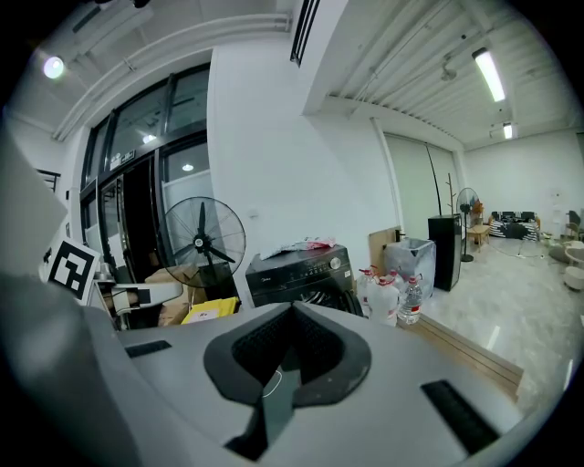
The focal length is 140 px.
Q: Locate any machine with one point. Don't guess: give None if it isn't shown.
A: (298, 269)
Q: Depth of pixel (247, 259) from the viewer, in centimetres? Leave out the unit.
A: 136
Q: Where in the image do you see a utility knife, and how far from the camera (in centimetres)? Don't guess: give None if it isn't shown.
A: None
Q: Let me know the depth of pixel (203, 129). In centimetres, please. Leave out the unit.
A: 135
